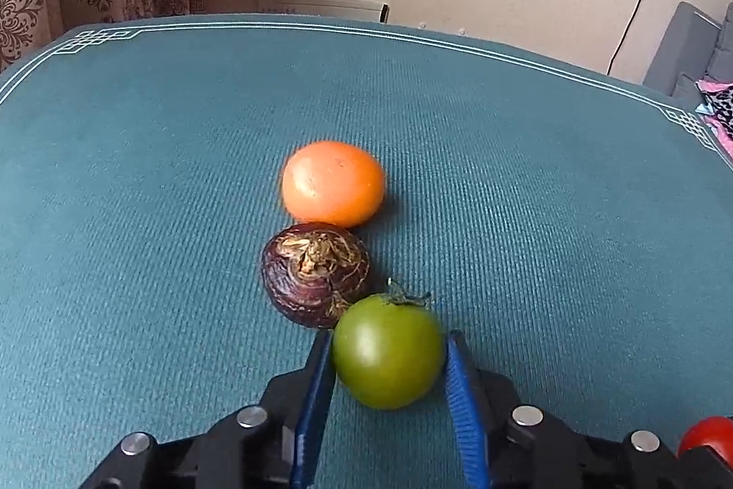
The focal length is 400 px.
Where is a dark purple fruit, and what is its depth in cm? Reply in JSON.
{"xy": [315, 271], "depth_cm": 13.1}
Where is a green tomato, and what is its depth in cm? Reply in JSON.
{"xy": [388, 360], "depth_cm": 10.5}
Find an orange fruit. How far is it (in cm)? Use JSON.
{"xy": [333, 182], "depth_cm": 14.6}
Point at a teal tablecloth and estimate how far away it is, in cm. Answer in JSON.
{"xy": [134, 207], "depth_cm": 15.2}
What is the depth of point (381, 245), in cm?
16.8
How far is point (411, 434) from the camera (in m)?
0.123
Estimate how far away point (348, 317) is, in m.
0.114
